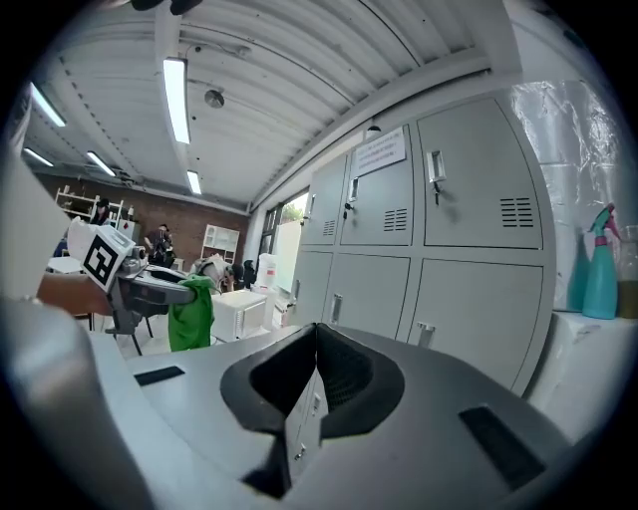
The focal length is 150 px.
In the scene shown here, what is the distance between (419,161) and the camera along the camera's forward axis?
0.355m

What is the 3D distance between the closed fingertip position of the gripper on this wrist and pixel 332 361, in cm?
3.2

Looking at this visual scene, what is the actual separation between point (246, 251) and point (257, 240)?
0.539 m

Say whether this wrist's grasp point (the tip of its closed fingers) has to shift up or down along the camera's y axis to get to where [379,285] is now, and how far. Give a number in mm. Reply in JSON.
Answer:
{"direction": "down", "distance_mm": 43}

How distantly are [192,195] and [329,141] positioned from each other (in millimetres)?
4333

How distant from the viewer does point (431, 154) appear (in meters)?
0.325

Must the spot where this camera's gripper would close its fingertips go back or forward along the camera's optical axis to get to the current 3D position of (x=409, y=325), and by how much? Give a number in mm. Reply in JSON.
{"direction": "forward", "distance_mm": 212}

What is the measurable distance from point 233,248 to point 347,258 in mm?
4517

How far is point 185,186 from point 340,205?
506.5 centimetres

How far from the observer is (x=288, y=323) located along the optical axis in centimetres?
78.3

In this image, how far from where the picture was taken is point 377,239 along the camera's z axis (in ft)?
1.458

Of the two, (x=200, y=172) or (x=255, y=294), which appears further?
(x=200, y=172)

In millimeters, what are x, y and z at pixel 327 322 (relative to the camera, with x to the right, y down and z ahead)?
(34, 272, 549)

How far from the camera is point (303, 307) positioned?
2.289 feet

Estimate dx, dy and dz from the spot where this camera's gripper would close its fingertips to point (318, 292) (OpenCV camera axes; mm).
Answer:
(7, 119, 521)

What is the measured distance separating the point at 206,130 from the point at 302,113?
4.922 feet

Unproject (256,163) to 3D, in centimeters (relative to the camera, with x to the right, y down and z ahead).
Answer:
(-115.0, -164.3, 245.7)

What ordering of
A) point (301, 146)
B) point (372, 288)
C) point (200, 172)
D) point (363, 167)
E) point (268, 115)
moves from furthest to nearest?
point (200, 172) > point (301, 146) > point (268, 115) > point (363, 167) > point (372, 288)

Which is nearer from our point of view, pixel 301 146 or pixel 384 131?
pixel 384 131

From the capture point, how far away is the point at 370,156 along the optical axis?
512mm

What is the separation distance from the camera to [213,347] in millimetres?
64

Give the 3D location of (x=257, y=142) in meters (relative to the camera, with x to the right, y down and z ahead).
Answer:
(-0.928, -1.667, 1.913)

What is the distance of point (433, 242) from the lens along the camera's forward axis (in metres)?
0.311

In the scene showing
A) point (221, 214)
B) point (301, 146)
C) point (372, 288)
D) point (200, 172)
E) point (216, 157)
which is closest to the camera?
point (372, 288)

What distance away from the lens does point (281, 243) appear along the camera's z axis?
3125mm

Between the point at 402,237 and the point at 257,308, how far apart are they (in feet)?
3.663

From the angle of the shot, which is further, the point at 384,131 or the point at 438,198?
the point at 384,131
